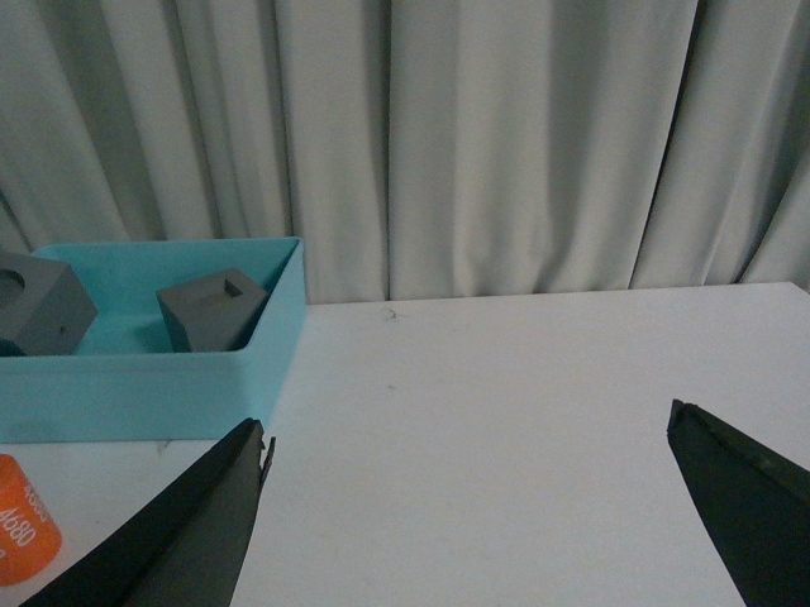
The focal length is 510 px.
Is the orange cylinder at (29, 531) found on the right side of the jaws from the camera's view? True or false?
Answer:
False.
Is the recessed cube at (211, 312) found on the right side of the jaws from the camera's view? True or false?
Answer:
False.
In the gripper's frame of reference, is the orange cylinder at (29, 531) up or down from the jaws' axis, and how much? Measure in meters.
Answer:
Go 0.230 meters down.
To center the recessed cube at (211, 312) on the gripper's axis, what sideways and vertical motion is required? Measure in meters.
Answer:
It's 0.198 meters left and 0.179 meters down.
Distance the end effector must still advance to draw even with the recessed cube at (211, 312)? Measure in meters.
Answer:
The recessed cube at (211, 312) is 0.347 meters ahead.
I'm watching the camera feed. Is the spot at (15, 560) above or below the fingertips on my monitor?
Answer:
In the photo, the spot at (15, 560) is below the fingertips.
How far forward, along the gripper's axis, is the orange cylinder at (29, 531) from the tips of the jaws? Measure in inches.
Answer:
The orange cylinder at (29, 531) is 5.5 inches ahead.
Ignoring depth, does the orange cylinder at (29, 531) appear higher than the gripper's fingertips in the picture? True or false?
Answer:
False.
